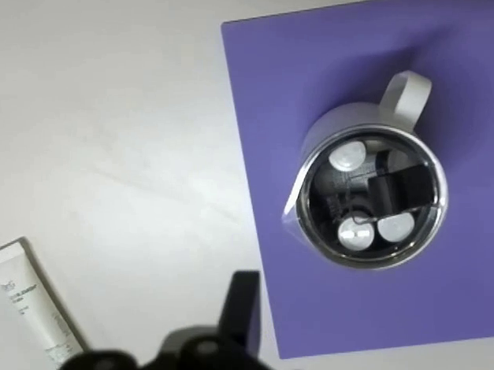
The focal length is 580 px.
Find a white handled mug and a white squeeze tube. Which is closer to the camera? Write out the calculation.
White handled mug: at (365, 145), depth ≈ 32.3 cm
White squeeze tube: at (8, 260), depth ≈ 43.7 cm
Comparison: 32.3 < 43.7
Closer to the camera: white handled mug
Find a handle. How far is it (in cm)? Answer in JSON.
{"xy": [406, 94], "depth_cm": 32.8}
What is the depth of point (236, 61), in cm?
39.2
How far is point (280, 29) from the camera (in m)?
0.38
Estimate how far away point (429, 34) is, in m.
0.38
